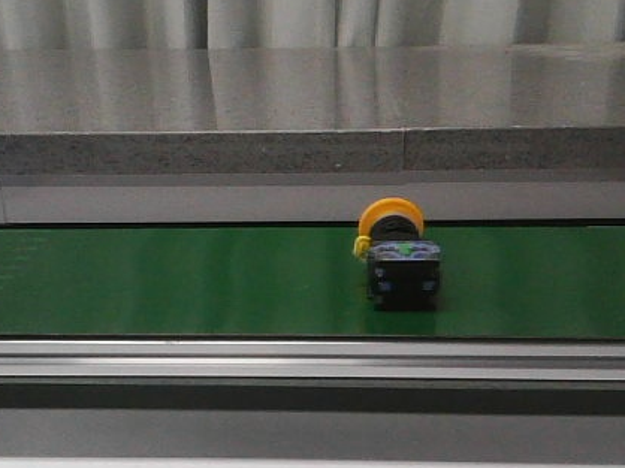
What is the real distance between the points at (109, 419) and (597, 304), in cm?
26.9
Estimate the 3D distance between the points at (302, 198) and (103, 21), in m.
0.737
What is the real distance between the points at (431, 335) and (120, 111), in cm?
106.7
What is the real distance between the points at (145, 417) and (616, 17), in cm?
112.1
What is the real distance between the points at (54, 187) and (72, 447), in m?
0.368
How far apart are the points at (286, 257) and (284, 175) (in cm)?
24.7
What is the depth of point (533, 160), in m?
0.649
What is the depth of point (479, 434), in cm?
39.4
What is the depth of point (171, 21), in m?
1.254
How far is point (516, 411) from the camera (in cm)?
41.3
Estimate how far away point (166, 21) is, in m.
1.283
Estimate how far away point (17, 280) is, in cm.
42.1
